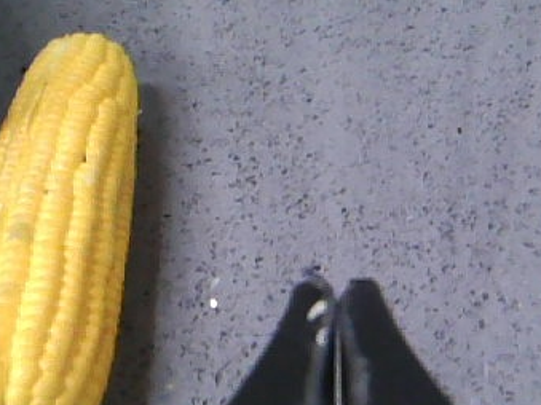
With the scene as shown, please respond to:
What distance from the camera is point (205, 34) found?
1.183 feet

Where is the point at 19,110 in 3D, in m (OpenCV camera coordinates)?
(-0.085, -0.032, 0.274)

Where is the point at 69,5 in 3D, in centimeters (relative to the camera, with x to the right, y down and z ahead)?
(-9.7, -9.6, 38.1)

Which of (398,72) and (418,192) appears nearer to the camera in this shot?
(418,192)

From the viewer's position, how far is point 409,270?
271 millimetres

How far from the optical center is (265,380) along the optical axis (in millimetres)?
89

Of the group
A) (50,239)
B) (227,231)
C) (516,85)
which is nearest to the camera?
(50,239)

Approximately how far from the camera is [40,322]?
22.0cm

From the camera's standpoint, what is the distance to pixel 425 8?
1.181ft

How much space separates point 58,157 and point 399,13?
0.593 feet

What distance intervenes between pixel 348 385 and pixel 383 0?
1.000ft

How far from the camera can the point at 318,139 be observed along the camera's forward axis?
313mm

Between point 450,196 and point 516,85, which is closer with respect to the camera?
point 450,196

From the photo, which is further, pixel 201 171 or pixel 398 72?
pixel 398 72

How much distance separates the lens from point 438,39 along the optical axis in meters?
0.345

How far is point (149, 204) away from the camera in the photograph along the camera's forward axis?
11.77 inches

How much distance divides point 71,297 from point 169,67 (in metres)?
0.147

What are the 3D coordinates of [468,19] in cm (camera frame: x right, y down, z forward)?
(9.2, -8.5, 35.2)

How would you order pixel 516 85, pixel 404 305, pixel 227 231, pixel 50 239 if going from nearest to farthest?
pixel 50 239 < pixel 404 305 < pixel 227 231 < pixel 516 85

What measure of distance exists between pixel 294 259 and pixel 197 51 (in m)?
0.123

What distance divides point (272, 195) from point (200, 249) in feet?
0.112

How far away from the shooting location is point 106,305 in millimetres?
239

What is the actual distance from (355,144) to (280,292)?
73 mm
